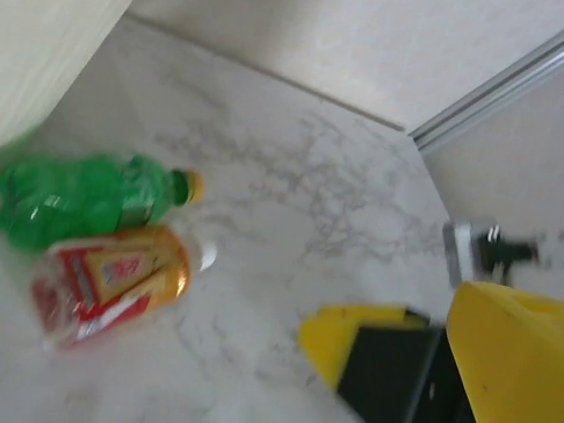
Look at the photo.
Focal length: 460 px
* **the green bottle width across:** 0.055 meters.
